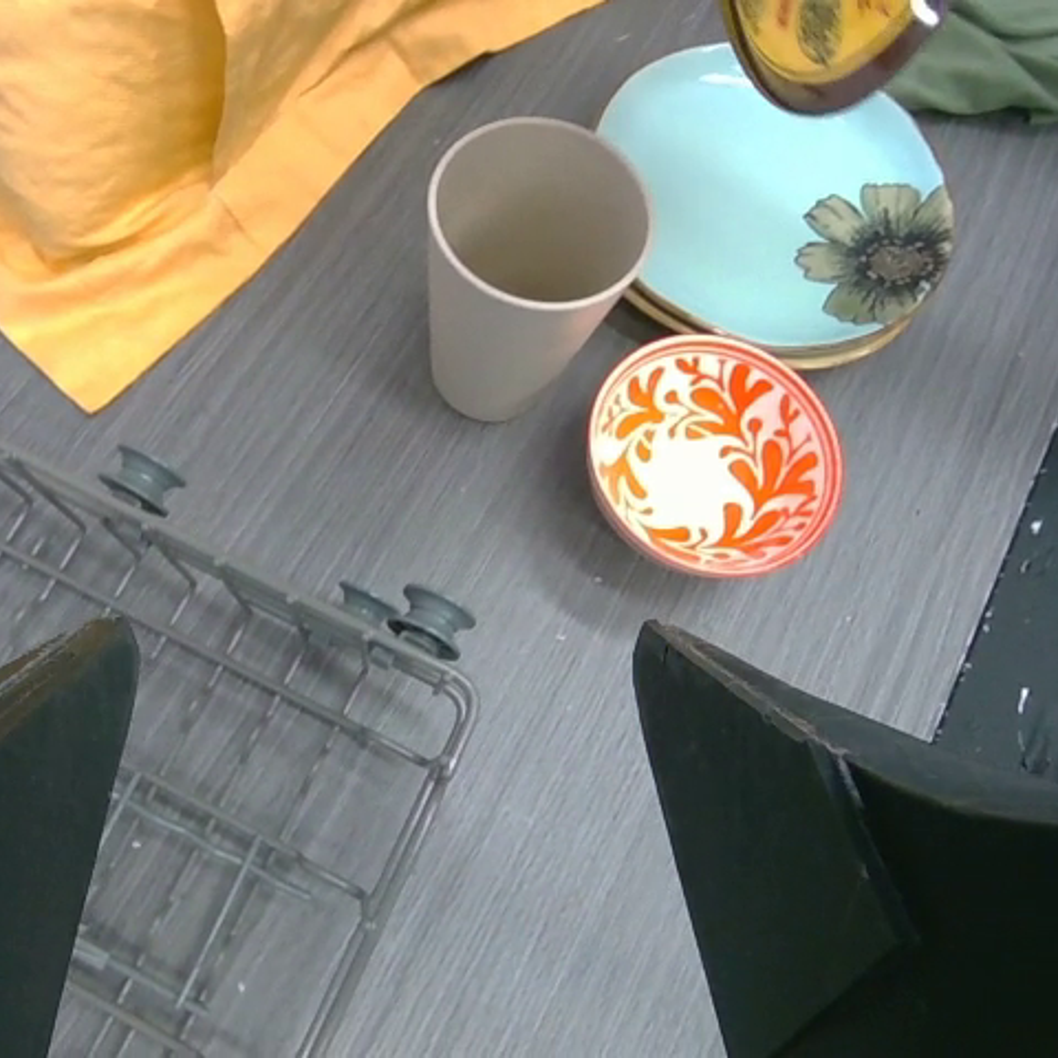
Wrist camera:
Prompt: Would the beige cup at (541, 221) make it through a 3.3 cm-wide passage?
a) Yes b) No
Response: b

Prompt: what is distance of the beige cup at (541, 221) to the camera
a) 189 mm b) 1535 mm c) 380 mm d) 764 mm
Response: c

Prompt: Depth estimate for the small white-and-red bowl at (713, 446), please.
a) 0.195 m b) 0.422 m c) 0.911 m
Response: b

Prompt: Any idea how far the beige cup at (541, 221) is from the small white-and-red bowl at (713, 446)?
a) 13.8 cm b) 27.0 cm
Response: a

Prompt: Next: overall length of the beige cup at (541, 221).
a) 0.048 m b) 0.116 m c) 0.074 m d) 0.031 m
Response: b

